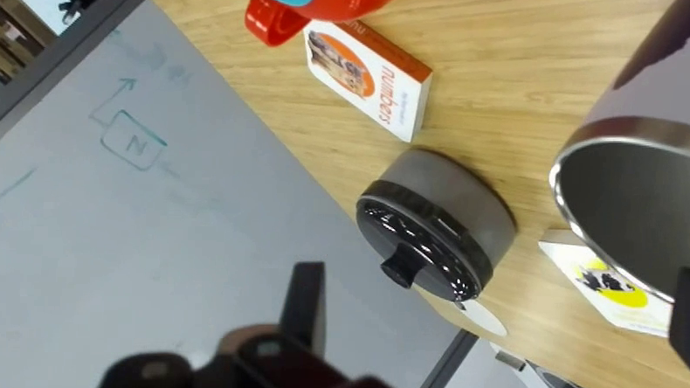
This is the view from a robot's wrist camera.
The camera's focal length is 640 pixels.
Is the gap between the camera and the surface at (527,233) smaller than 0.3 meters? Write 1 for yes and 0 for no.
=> 0
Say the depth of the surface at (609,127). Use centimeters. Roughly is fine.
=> I'd estimate 18 centimeters.
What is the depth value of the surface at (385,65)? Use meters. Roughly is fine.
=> About 0.42 meters.
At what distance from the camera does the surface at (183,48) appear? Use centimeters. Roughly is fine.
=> The camera is 124 centimeters from the surface at (183,48).
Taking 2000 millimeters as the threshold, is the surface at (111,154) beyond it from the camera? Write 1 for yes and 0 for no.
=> 0
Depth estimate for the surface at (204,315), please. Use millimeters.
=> About 1273 millimeters from the camera.
